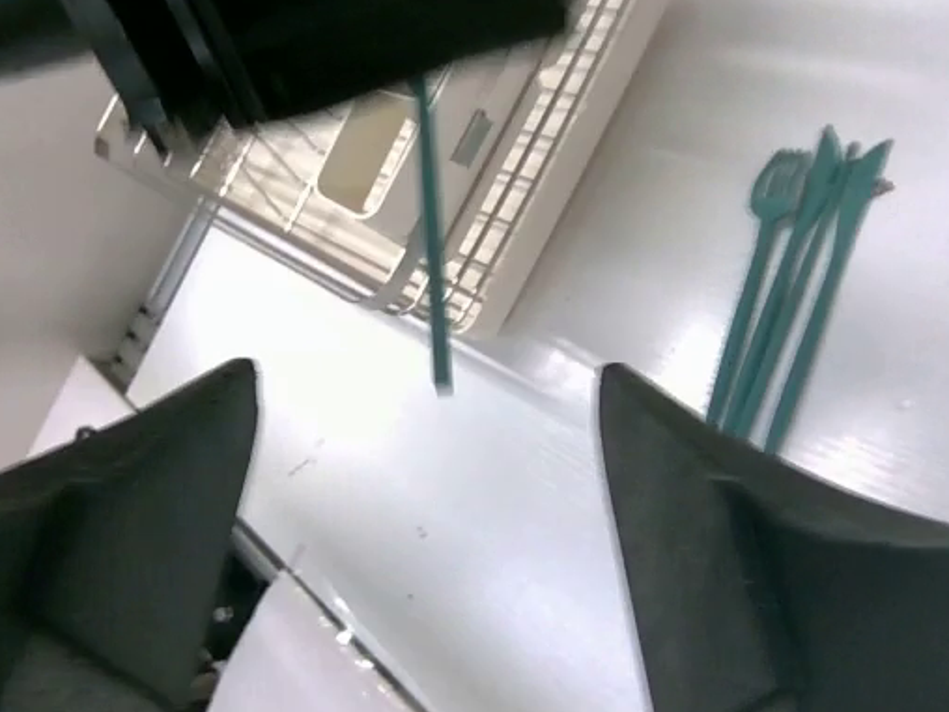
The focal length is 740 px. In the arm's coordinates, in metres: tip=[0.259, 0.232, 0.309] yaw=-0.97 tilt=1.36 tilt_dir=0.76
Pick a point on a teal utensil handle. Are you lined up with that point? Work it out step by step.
Teal utensil handle: pixel (766, 232)
Where the gripper would land, going straight down: (777, 522)
Offset right in the picture: about 0.023 m
Offset up in the picture: about 0.152 m
Picture right, in the arm's axes = (cos(yaw), sin(yaw)) = (cos(-0.97), sin(-0.97)) = (0.565, -0.825)
Picture up, in the arm's axes = (-sin(yaw), cos(yaw)) = (0.825, 0.565)
Move = offset right * picture right + offset up * picture up = 0.023 * (0.565, -0.825) + 0.152 * (0.825, 0.565) = (0.138, 0.067) m
New position = tip + move = (0.259, 0.232) + (0.138, 0.067) = (0.397, 0.299) m
Length of the move = sqrt(0.138^2 + 0.067^2) = 0.153 m
Lined up (within 0.02 m)? 0.153 >= 0.02, so no
